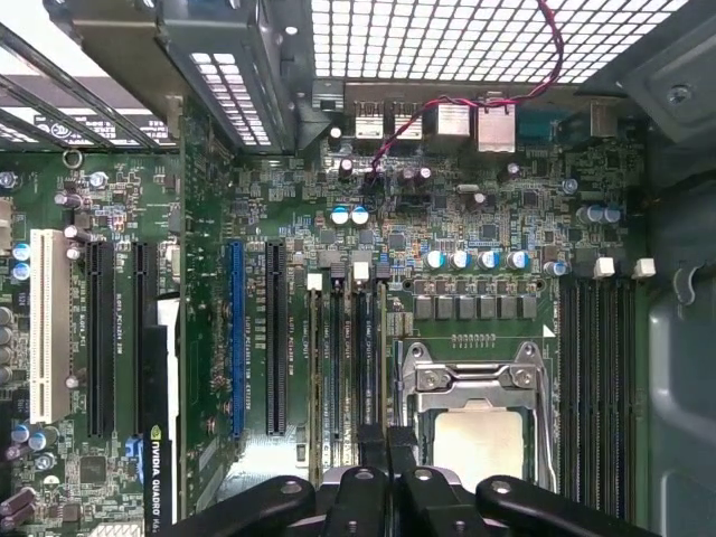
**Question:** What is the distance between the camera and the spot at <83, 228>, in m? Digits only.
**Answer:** 0.205

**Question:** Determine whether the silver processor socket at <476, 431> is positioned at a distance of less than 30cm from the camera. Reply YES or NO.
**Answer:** YES

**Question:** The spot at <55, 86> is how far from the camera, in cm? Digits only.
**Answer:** 14.3

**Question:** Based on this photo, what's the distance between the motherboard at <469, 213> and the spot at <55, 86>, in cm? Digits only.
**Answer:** 17.4

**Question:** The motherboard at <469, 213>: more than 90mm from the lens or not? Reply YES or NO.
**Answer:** YES

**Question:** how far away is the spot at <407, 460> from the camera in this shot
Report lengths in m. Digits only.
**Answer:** 0.124

